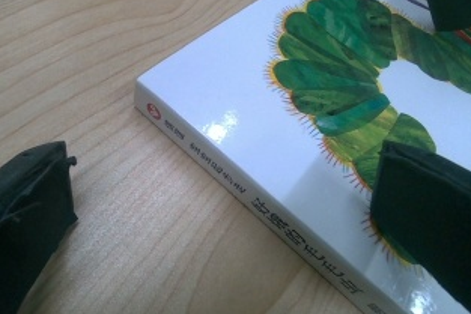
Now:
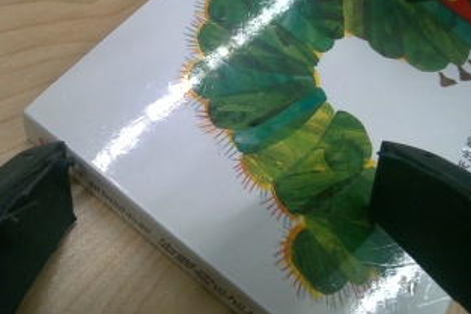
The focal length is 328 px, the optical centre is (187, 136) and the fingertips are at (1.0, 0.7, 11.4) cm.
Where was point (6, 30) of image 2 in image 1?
[69, 14]
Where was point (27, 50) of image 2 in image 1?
[90, 30]
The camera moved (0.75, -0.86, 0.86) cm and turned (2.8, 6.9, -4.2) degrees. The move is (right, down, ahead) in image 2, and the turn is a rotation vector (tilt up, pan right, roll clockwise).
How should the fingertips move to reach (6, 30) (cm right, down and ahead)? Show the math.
Same point in image 1: (69, 14)
Lens distortion: small
With the camera's turn undone = (69, 14) rotated by (-2.8, -6.9, 4.2) degrees = (34, 16)
Disparity in x = 34 - 6 = 28 px
Pixels from centre = 34 - 187 = -153 px
Depth = (focal length · move right - pixels from centre · move ahead) / disparity = (328 · 0.75 - (-153) · 0.86) / 28 = (246 - (-131.58)) / 28 = 377.58 / 28 = 13.5 cm
Right of the camera = (x - centre x) · depth / focal length = (6 - 187) · 13.5 / 328 = -7.4 cm
Down from the camera = (y - centre y) · depth / focal length = (30 - 136) · 13.5 / 328 = -4.4 cm
From the fingertips = (right, down, depth) - fingertips = (-7.4, -4.4, 13.5) - (1.0, 0.7, 11.4) = (-8.4, -5.1, 2.1) cm
Would closing now pinch that exact spot? no
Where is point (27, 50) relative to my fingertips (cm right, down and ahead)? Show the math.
Same point in image 1: (90, 30)
Lens distortion: small
With the camera's turn undone = (90, 30) rotated by (-2.8, -6.9, 4.2) degrees = (55, 35)
Disparity in x = 55 - 27 = 28 px
Pixels from centre = 55 - 187 = -132 px
Depth = (focal length · move right - pixels from centre · move ahead) / disparity = (328 · 0.75 - (-132) · 0.86) / 28 = (246 - (-113.52)) / 28 = 359.52 / 28 = 12.8 cm
Right of the camera = (x - centre x) · depth / focal length = (27 - 187) · 12.8 / 328 = -6.2 cm
Down from the camera = (y - centre y) · depth / focal length = (50 - 136) · 12.8 / 328 = -3.4 cm
From the fingertips = (right, down, depth) - fingertips = (-6.2, -3.4, 12.8) - (1.0, 0.7, 11.4) = (-7.2, -4.1, 1.4) cm
Would closing now pinch that exact spot? no
